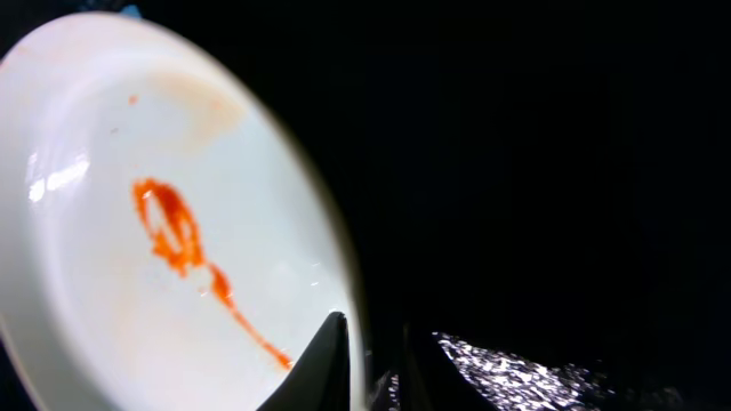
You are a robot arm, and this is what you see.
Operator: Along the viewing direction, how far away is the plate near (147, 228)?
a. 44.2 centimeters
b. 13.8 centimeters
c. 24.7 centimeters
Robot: b
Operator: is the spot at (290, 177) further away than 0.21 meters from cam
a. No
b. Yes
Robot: a
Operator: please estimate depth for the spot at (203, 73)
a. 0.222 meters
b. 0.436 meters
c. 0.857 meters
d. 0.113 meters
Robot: d
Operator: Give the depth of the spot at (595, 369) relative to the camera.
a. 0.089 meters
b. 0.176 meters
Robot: a
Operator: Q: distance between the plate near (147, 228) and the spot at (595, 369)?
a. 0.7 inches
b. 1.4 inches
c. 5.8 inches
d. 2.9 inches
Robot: c
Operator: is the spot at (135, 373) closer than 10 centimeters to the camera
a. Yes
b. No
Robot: b
